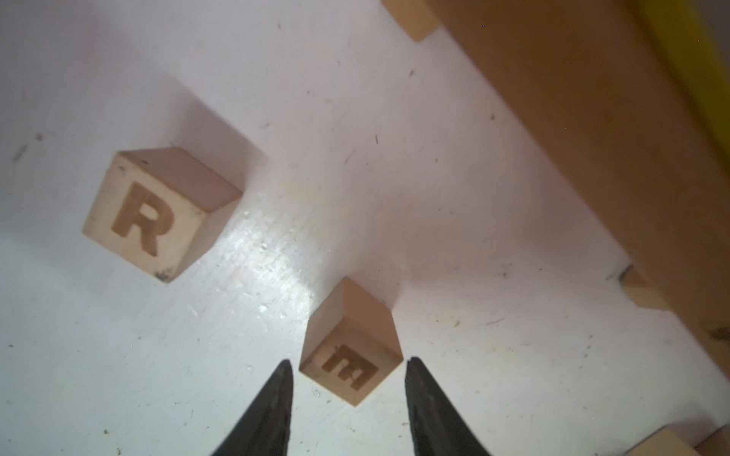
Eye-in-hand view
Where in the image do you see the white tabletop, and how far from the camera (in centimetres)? x=474, y=197, 11.0 centimetres
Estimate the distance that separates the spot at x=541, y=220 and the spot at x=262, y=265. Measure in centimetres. 12.7 centimetres.
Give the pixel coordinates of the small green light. This image doesn't seem to have a small green light in it.
